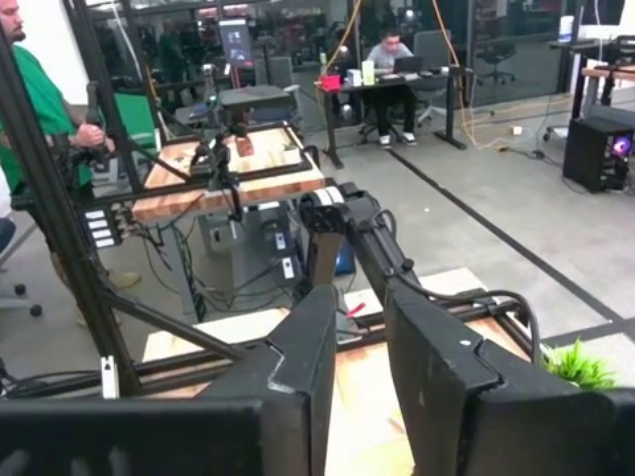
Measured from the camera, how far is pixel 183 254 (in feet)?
6.126

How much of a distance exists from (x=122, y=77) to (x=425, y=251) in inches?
134.36

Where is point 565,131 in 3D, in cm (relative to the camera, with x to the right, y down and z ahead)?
(254.5, -109.2, 432.2)

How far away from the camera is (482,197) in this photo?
3.458m

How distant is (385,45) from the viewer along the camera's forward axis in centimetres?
444.5

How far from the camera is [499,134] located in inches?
191.02

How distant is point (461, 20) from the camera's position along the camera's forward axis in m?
4.856

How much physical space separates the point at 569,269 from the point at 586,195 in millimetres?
1172

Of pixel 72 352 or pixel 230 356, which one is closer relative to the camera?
pixel 230 356

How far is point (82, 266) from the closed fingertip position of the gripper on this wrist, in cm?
67.6

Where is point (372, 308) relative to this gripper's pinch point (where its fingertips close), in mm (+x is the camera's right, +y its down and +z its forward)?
(108, 138, 842)

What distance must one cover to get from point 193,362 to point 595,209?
3.177 meters

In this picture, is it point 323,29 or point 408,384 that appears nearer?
point 408,384

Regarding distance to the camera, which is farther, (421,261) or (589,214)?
(589,214)

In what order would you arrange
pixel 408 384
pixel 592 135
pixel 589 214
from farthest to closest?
pixel 592 135
pixel 589 214
pixel 408 384

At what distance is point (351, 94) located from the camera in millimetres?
4966

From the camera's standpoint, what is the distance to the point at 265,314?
3.231ft

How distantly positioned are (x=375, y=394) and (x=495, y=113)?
17.658 ft

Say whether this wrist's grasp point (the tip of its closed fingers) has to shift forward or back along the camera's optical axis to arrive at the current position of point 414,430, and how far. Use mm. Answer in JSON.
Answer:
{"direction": "back", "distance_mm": 20}

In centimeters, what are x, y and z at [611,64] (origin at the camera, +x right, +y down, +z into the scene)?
(236.4, -139.6, 335.6)

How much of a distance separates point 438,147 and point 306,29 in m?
1.954

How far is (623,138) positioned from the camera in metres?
3.080

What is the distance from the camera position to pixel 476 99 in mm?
5363

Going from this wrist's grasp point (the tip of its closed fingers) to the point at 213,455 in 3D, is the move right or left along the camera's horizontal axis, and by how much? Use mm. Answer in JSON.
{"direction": "left", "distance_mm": 22}

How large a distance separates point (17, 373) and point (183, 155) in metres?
1.348

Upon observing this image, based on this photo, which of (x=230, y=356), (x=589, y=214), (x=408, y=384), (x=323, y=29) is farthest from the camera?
(x=323, y=29)

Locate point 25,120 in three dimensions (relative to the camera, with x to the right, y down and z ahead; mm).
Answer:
(-386, -155, 573)
